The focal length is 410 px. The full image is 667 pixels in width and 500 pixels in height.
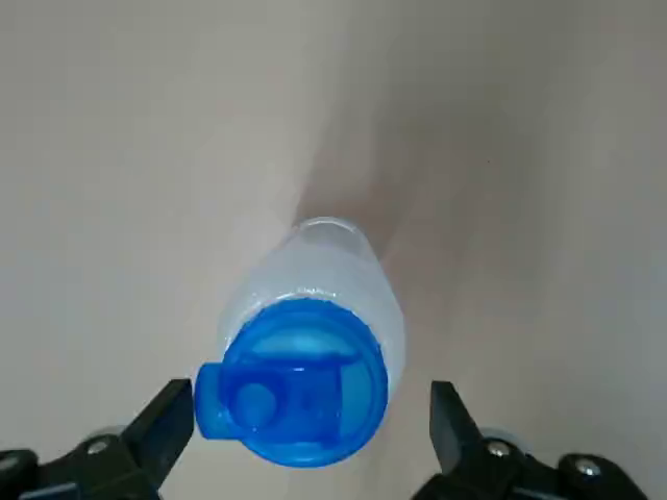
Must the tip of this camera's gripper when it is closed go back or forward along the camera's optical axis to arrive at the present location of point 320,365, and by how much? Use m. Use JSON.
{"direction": "back", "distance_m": 0.020}

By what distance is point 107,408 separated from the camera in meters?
0.408

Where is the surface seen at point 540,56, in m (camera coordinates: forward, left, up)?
(0.350, -0.179, 0.174)

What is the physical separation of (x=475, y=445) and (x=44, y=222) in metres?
0.421

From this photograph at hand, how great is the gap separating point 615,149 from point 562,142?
1.95 inches

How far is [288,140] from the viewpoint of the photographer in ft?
1.189

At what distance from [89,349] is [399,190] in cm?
34.0

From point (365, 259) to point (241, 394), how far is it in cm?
12.1

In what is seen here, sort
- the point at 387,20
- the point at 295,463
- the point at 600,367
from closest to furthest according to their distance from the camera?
1. the point at 295,463
2. the point at 387,20
3. the point at 600,367

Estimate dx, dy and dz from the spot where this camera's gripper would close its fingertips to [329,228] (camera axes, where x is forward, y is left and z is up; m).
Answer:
(0.169, -0.004, 0.072)

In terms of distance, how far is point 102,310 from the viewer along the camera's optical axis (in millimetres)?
390

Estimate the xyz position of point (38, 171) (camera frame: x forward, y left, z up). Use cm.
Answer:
(36.7, 27.3, 7.8)

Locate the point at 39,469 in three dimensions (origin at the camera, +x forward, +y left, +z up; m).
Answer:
(0.097, 0.071, -0.051)

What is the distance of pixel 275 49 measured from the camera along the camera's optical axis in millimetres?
349

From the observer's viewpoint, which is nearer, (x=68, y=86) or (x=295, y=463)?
(x=295, y=463)

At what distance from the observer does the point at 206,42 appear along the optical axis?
0.348 metres

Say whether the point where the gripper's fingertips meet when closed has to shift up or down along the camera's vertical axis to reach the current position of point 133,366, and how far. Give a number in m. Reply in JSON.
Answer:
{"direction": "down", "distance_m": 0.059}

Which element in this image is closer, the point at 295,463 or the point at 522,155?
the point at 295,463

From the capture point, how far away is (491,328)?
0.393 meters

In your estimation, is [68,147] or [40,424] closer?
[68,147]

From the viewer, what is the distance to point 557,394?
1.331 feet

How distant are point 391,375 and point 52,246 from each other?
1.208ft

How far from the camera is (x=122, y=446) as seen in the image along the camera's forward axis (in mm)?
99

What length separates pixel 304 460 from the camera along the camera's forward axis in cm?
14.2

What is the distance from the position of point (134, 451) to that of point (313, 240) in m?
0.173

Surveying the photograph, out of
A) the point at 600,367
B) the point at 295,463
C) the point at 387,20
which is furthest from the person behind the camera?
the point at 600,367

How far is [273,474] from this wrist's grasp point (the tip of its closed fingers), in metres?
0.324
